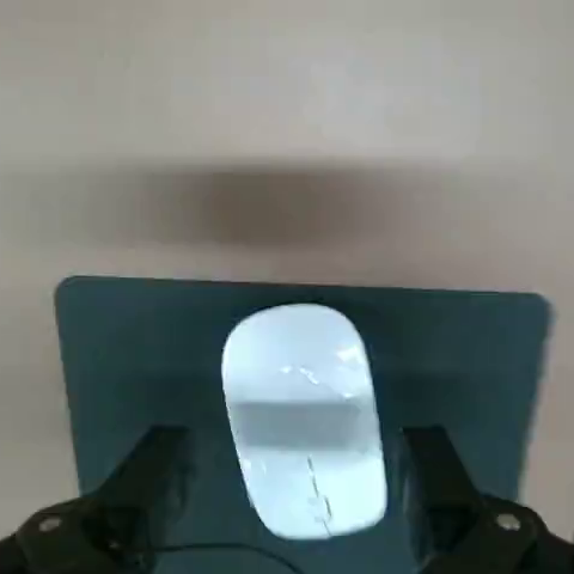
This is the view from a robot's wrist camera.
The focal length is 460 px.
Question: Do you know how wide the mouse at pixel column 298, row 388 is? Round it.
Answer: 6cm

